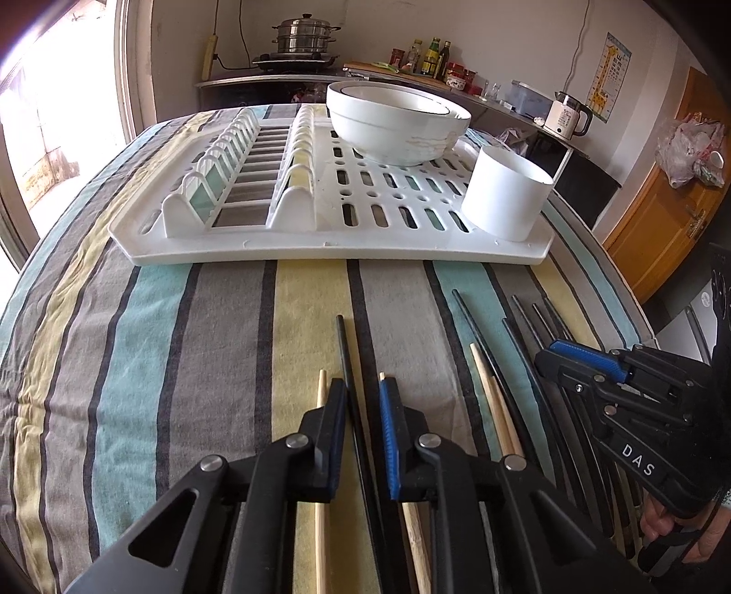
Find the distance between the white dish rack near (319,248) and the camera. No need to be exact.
~6 inches
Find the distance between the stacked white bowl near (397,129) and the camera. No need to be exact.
~8 inches
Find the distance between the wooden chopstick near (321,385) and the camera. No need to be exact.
~5 inches
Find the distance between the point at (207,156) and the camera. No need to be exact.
~7 inches
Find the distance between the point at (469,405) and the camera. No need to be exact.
~5 inches
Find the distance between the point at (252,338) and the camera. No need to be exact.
~5 inches
